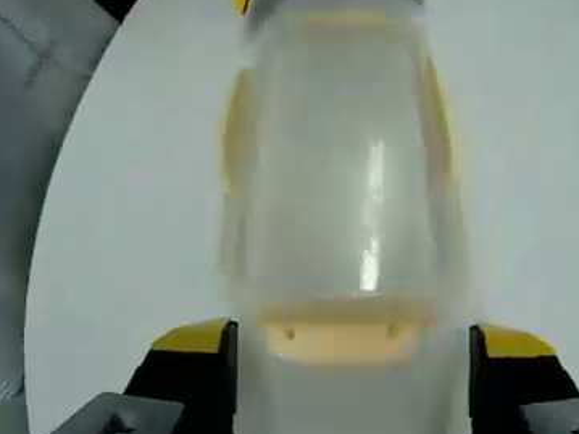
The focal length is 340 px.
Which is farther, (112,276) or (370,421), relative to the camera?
(112,276)

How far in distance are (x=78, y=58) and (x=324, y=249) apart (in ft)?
0.874

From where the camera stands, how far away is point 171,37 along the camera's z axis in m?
0.228

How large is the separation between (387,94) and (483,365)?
148mm

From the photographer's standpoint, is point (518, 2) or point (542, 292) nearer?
point (542, 292)

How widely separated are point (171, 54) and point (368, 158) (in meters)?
0.166

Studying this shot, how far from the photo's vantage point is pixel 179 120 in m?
0.196

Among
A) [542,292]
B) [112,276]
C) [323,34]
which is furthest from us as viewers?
[323,34]

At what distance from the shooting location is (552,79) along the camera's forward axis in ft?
0.523

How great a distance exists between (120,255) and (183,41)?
6.27 inches

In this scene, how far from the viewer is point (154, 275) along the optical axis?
0.546 feet

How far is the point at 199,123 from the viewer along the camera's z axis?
192 mm

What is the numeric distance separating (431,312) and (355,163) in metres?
0.080

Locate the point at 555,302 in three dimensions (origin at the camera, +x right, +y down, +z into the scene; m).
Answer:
(0.123, 0.046, 0.123)

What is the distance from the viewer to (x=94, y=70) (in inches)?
9.83

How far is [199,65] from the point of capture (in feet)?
0.690

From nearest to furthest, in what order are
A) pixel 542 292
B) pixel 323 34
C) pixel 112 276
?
pixel 542 292, pixel 112 276, pixel 323 34

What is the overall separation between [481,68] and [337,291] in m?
0.158

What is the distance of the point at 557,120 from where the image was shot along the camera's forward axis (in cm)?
15.0

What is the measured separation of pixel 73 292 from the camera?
0.565 ft

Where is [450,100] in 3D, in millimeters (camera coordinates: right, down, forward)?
(89, -64, 167)

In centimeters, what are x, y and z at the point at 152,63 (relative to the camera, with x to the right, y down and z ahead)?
(-10.6, -10.9, 22.1)
